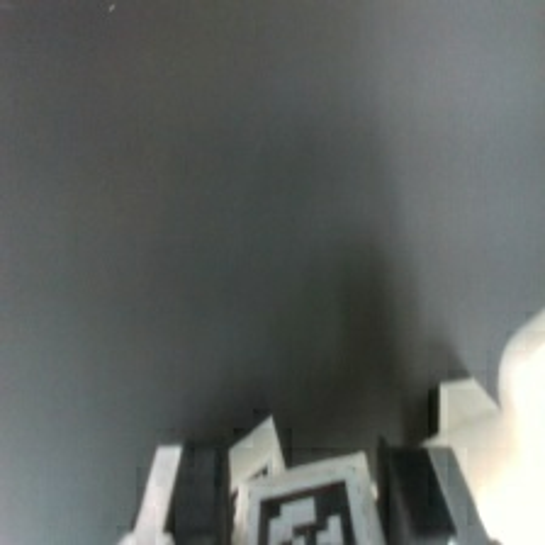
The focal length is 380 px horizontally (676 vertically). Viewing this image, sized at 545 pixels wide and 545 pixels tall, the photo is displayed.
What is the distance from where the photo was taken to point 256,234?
20.5 centimetres

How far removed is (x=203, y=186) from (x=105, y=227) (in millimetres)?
51

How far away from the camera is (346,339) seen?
0.216 metres

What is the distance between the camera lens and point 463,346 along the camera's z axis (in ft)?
0.728

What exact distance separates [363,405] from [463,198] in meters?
0.085

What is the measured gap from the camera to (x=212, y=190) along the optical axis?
201 millimetres

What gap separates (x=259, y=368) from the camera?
0.214 metres

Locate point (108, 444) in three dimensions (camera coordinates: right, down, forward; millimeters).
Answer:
(-92, 54, 211)

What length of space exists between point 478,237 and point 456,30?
6.4cm

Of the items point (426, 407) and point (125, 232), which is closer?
point (125, 232)

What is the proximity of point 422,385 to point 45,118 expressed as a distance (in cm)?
21.6

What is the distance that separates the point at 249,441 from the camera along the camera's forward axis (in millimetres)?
214

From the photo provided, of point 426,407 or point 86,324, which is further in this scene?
point 426,407

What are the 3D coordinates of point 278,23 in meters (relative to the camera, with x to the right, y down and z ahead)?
(0.001, -0.070, 0.194)

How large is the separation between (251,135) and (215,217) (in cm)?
3.1

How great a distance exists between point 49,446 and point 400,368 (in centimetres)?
19.5

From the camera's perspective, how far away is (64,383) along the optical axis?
0.205 meters

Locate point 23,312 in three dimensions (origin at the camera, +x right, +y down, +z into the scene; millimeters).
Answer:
(-131, 13, 199)

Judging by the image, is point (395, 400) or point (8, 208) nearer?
point (8, 208)

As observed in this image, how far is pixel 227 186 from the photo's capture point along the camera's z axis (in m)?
0.201

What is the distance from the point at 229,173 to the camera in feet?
0.658
